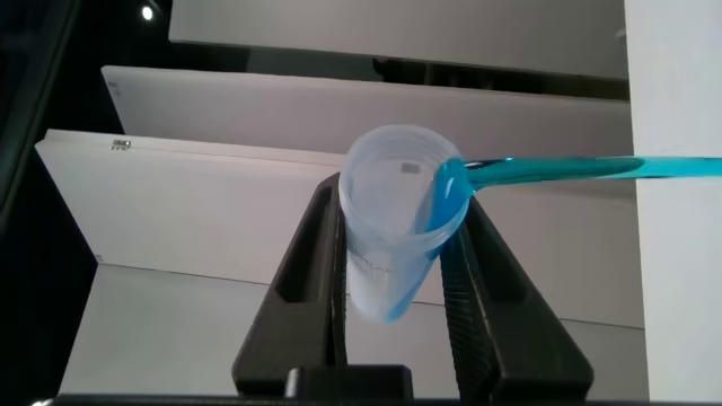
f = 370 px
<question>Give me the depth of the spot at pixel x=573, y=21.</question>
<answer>1335 mm</answer>
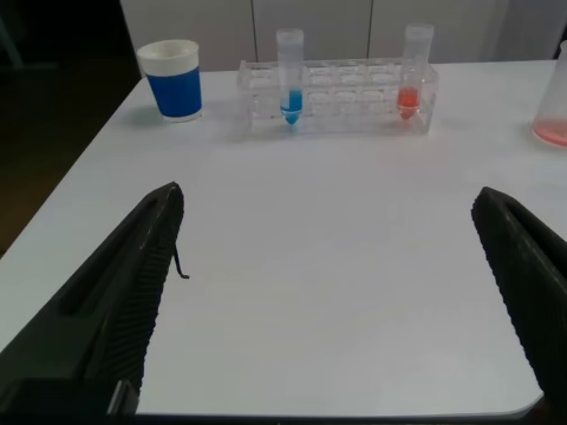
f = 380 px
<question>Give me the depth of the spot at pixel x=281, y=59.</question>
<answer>446 mm</answer>
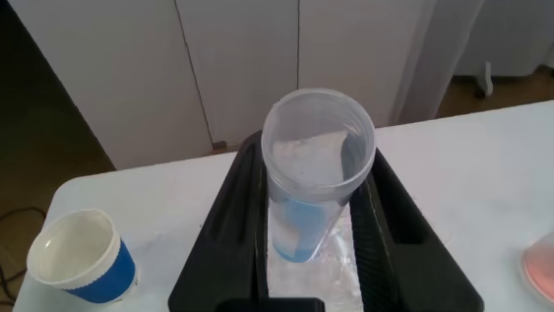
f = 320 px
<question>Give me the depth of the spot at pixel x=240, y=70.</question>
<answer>1206 mm</answer>
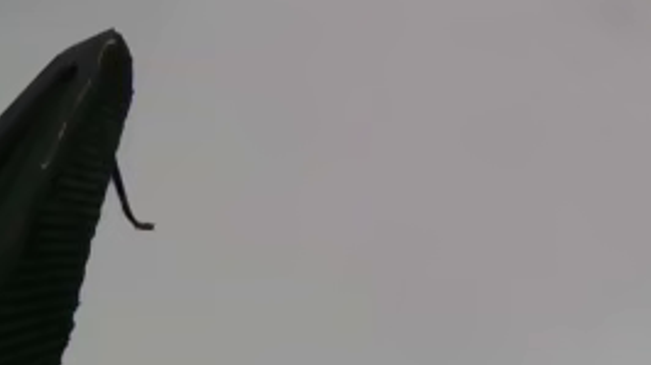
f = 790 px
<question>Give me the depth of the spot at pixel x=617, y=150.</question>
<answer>335 mm</answer>
